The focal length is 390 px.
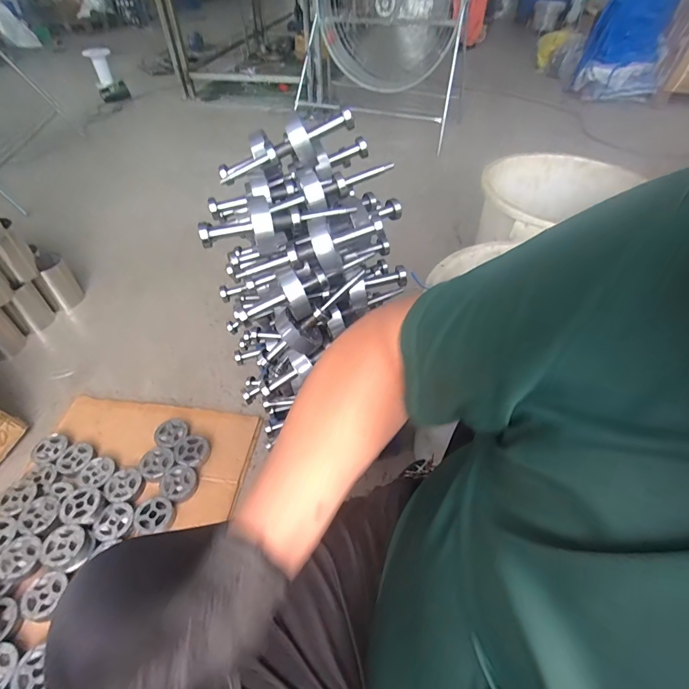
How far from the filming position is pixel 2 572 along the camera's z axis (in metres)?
0.75

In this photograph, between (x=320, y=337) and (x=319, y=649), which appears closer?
(x=319, y=649)

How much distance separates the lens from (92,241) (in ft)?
6.17

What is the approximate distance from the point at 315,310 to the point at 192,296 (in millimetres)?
978

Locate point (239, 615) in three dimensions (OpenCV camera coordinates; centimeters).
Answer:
(-6.3, 16.3, 23.4)

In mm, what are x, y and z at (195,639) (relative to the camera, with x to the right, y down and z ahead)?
(-80, 158, 208)

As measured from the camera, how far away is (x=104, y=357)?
1221 mm

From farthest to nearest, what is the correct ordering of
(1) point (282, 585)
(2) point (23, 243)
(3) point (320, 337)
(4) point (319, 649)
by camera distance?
(2) point (23, 243), (3) point (320, 337), (4) point (319, 649), (1) point (282, 585)

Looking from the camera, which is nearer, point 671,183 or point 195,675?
point 671,183

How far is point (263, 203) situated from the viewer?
51.8 cm

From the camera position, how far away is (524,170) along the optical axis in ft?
3.54

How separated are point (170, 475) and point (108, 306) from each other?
0.82m

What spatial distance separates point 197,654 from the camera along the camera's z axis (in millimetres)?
207

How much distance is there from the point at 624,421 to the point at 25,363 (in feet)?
5.22

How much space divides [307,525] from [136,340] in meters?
1.20

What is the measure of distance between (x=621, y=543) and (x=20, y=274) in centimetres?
159.1

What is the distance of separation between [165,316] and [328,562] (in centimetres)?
117.8

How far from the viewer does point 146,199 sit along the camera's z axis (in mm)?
2176

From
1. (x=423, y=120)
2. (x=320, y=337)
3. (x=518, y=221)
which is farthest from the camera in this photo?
(x=423, y=120)

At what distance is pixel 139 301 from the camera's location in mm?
1426

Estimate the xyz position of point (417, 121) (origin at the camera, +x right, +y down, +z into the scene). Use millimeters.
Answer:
(467, -1433, 2502)

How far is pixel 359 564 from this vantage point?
415 millimetres

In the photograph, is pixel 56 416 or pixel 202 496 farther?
pixel 56 416
